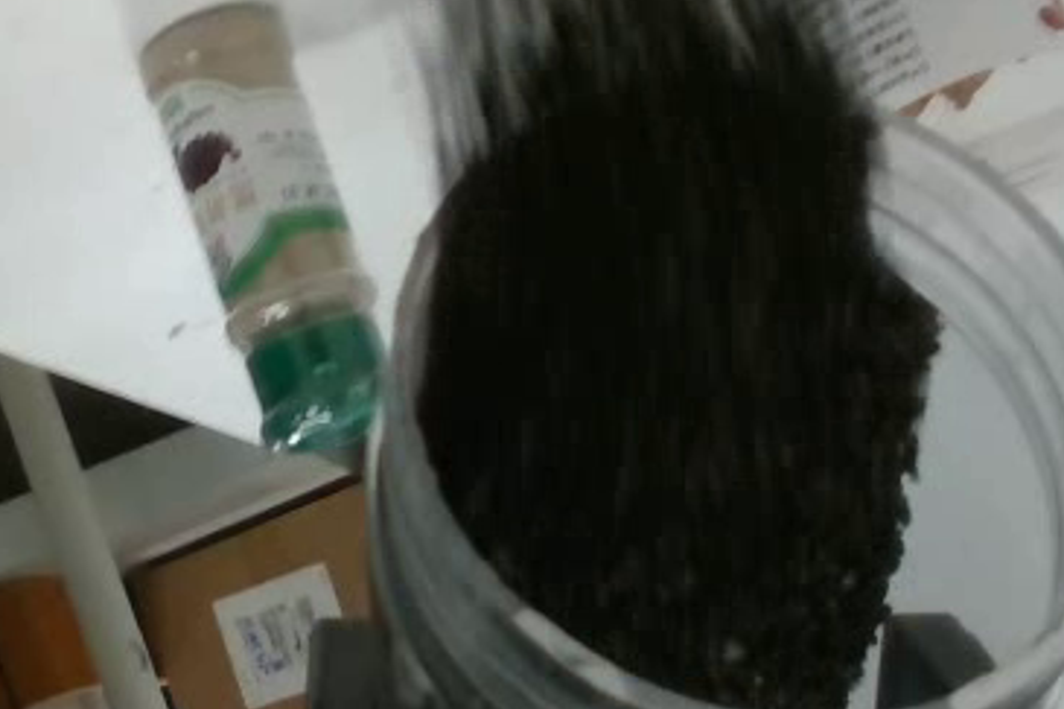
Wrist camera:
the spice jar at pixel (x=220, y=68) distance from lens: 419 mm
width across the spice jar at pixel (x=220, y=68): 34 mm
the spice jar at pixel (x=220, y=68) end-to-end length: 109 mm
